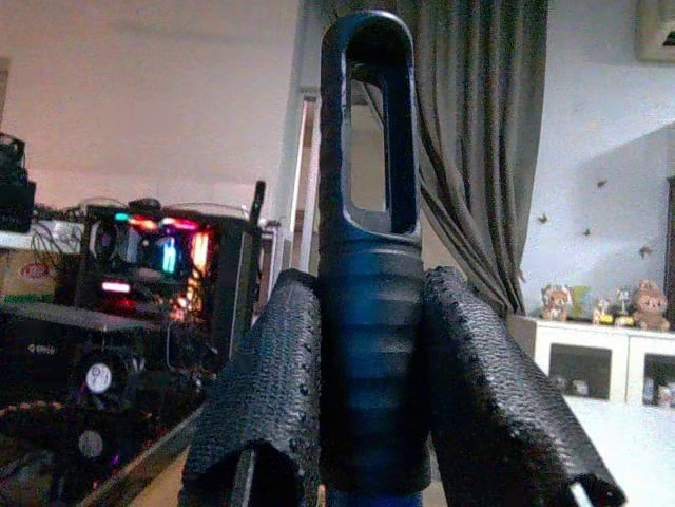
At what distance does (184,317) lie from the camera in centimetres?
109.1

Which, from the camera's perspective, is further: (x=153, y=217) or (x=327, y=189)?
(x=153, y=217)

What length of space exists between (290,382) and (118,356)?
0.817m

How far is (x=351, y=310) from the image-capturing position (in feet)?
0.269

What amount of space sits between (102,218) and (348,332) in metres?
1.137

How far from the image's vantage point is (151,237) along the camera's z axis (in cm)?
113.8

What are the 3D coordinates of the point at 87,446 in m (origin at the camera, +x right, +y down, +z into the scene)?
(-0.420, 0.331, 0.709)

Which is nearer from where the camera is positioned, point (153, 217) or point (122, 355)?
point (122, 355)

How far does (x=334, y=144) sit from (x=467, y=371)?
5.1 cm

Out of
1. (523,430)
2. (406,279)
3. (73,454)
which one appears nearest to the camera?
(523,430)

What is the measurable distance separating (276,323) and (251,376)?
0.012 m

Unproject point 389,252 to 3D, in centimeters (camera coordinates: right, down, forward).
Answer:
(1.0, 0.1, 8.4)

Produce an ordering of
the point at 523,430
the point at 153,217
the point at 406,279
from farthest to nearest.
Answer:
the point at 153,217 → the point at 406,279 → the point at 523,430

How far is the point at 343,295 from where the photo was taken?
0.273 feet

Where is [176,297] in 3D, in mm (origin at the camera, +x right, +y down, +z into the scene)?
(-420, 128, 1109)

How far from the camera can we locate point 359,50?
0.306ft

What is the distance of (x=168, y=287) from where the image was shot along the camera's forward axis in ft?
3.667

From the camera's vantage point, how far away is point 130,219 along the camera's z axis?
1.067 m

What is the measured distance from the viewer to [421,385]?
0.081 m

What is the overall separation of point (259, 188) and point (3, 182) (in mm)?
612

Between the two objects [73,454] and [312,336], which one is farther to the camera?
[73,454]

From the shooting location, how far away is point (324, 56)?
0.090 m
